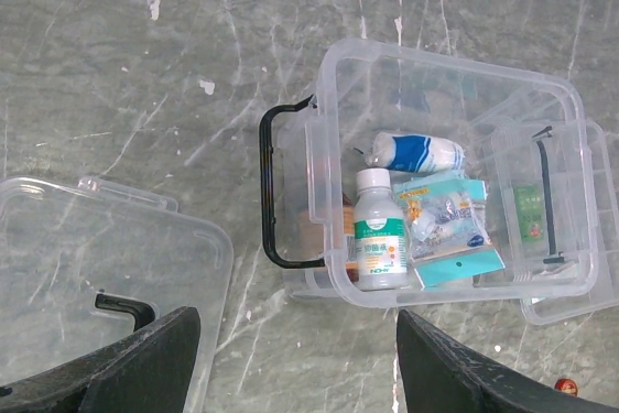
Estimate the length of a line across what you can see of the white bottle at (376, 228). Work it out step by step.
Actual span: about 4.0 cm
Endpoints: (355, 230), (405, 227)
Span in the image = sqrt((405 - 355)^2 + (230 - 227)^2) = 50 px
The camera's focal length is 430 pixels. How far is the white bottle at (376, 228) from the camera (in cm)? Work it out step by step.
Distance from the camera = focal length * actual span / span in the image = 430 * 4.0 / 50 = 34.4 cm
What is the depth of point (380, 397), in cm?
38.1
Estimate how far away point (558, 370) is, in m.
0.455
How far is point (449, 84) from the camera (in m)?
0.315
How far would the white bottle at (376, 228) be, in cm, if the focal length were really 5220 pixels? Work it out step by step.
Distance from the camera = focal length * actual span / span in the image = 5220 * 4.0 / 50 = 417.6 cm
